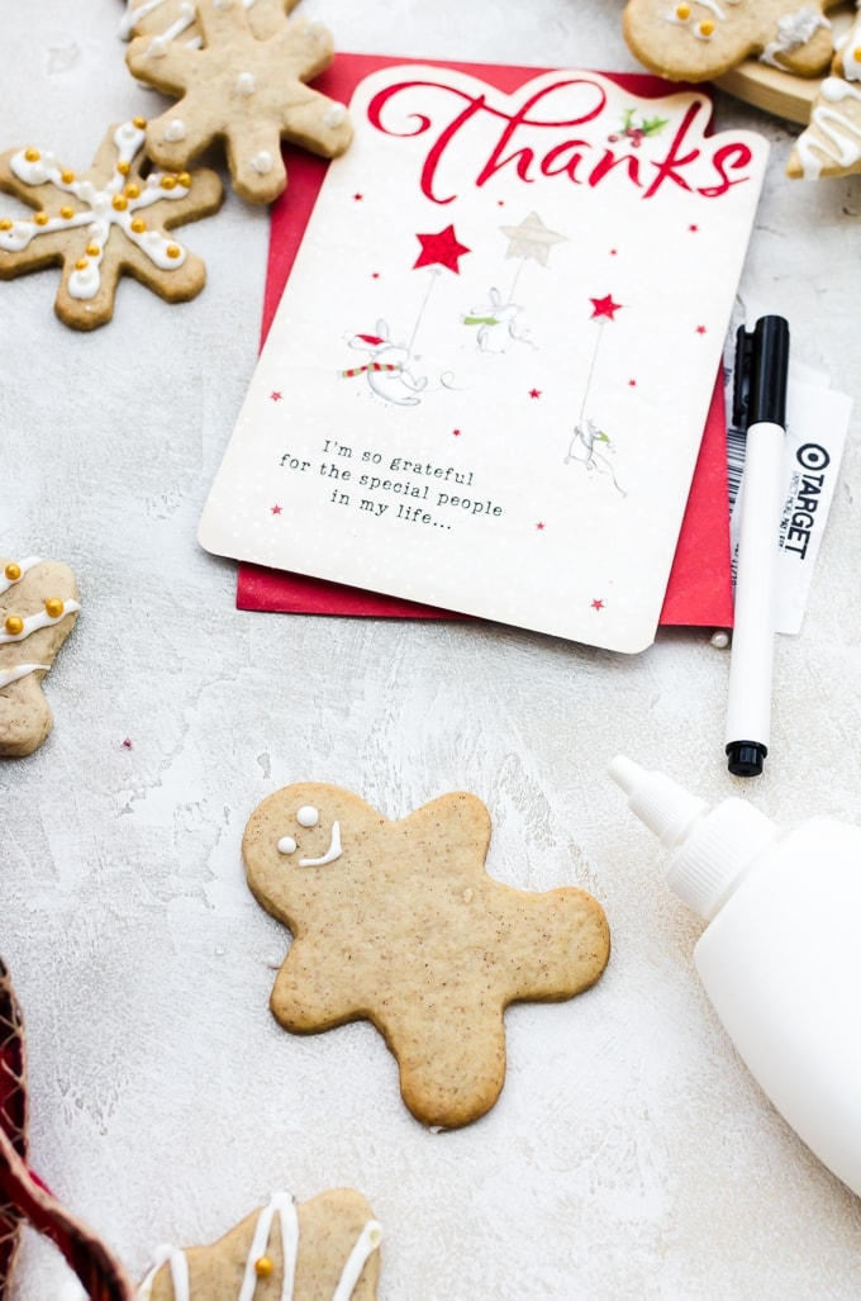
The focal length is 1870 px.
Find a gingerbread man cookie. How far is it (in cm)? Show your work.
Position in the image: (413, 935)
Opposite edges: (251, 816), (564, 998)
Span in pixels = √((564 - 251)² + (998 - 816)²) = 362 px
True span ≈ 9.7 cm
Depth = focal length × true span / span in pixels = 1870 × 9.7 / 362 = 50.1 cm
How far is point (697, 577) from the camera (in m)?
0.551
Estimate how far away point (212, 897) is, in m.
0.513
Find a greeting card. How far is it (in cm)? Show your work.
Position in the image: (495, 350)
Opposite edges: (381, 589), (626, 85)
Span in pixels = √((626 - 381)² + (589 - 85)²) = 560 px
True span ≈ 17.3 cm
Depth = focal length × true span / span in pixels = 1870 × 17.3 / 560 = 57.8 cm
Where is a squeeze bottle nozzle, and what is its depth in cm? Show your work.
Position in the image: (697, 834)
Opposite edges: (614, 759), (740, 875)
Span in pixels = √((740 - 614)² + (875 - 759)²) = 171 px
True span ≈ 4.5 cm
Depth = focal length × true span / span in pixels = 1870 × 4.5 / 171 = 49.2 cm
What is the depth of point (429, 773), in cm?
53.0
